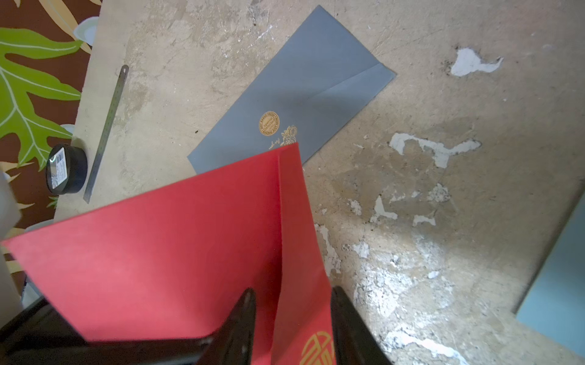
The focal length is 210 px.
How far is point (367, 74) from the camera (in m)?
0.185
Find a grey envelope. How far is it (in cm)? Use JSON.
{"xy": [294, 95], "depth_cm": 21.2}
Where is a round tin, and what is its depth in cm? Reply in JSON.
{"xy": [64, 169], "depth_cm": 33.7}
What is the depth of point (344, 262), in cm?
18.5
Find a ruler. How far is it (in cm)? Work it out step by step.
Pixel: (105, 132)
Edges: (85, 201), (126, 64)
Size in pixels = √((126 - 85)² + (201 - 64)²) = 143 px
Physical size ≈ 22.3 cm
Depth = focal length × physical size / size in pixels = 210 × 22.3 / 143 = 32.7 cm
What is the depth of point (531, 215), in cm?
14.1
